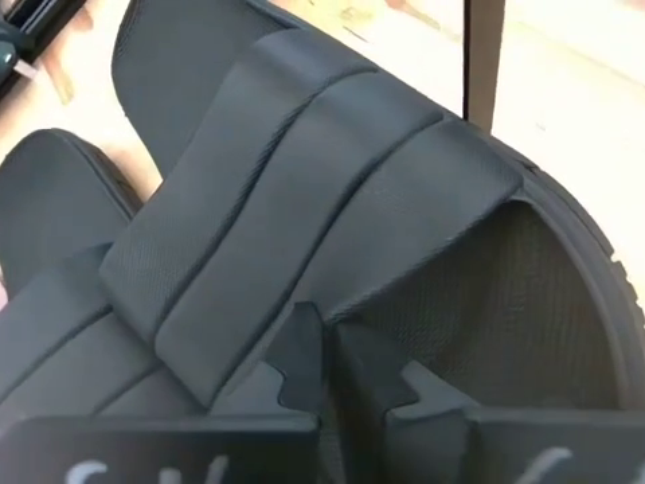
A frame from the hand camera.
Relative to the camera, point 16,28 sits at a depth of 32 centimeters.
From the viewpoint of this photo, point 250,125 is 13 centimeters away.
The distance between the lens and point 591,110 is 18 centimeters.
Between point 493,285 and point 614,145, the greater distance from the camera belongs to point 614,145.
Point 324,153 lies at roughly 12 centimeters from the camera.
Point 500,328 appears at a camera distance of 12 centimeters.
